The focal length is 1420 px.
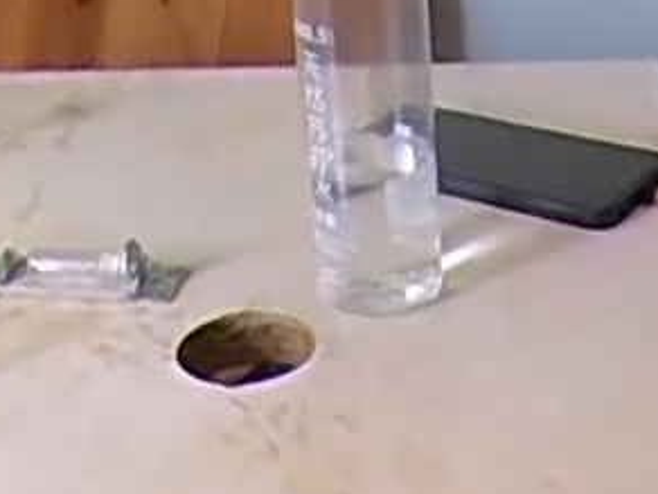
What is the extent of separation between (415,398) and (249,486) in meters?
0.083

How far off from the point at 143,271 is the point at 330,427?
145 mm

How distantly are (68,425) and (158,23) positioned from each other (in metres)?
1.028

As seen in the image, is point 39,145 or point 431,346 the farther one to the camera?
point 39,145

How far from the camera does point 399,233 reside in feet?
2.112

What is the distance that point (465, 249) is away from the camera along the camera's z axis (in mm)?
658

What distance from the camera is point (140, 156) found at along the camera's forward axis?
2.605ft

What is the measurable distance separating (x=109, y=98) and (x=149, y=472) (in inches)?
14.56

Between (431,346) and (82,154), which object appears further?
(82,154)

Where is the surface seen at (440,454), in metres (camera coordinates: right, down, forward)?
(0.042, 0.078, 0.531)

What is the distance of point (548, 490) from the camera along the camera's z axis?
507 millimetres

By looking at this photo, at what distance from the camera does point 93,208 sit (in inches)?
29.33

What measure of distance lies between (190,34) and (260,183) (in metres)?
0.818

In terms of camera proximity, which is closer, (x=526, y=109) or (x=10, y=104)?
(x=526, y=109)

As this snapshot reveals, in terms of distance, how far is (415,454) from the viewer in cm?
53.1

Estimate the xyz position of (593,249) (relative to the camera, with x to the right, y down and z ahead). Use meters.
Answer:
(0.122, 0.001, 0.649)

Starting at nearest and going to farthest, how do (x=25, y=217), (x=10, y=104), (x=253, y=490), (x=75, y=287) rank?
(x=253, y=490) < (x=75, y=287) < (x=25, y=217) < (x=10, y=104)

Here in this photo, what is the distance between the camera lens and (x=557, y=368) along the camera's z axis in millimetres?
589

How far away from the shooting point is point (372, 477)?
517 mm

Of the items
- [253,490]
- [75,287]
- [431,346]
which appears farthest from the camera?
[75,287]

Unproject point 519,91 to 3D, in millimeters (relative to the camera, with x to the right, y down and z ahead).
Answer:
(105, -85, 779)

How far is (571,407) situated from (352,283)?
11.2cm

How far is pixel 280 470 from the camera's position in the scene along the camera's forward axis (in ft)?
1.723
